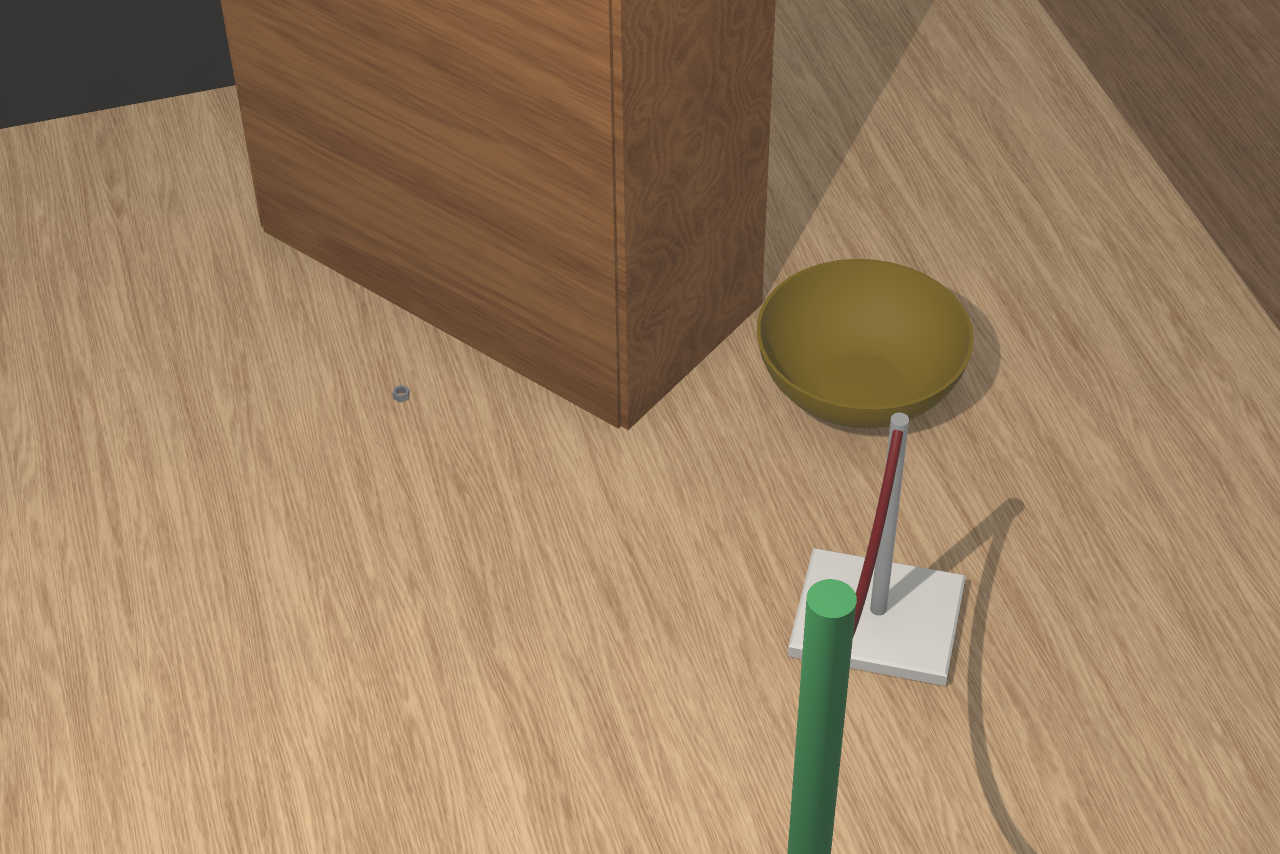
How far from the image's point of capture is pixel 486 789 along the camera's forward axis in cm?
155.0

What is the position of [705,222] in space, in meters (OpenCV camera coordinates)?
(0.052, -0.163, 1.735)

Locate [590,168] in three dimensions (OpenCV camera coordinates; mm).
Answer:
(-37, -191, 1608)

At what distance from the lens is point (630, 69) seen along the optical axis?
153.4 centimetres

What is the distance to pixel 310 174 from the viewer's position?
1.858m

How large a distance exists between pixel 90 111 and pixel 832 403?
0.865 metres

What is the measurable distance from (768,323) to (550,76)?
0.336 m

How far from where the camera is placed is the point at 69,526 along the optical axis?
5.656 ft

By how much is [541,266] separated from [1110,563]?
50.2cm

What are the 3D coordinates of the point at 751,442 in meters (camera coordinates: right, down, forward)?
(0.091, 0.013, 1.781)

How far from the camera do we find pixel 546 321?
1765mm

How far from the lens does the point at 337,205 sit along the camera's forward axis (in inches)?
73.24

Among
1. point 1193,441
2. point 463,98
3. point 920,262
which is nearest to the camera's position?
point 463,98

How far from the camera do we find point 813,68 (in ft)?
6.969

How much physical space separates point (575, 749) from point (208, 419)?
455mm

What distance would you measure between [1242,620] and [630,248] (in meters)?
0.543

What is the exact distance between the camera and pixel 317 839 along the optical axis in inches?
59.93

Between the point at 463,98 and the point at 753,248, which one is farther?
the point at 753,248

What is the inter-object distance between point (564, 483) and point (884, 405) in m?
0.276

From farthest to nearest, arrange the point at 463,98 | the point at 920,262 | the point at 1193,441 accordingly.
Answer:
the point at 920,262, the point at 1193,441, the point at 463,98

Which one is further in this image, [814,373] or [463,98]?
[814,373]

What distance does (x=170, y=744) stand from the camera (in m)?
1.579
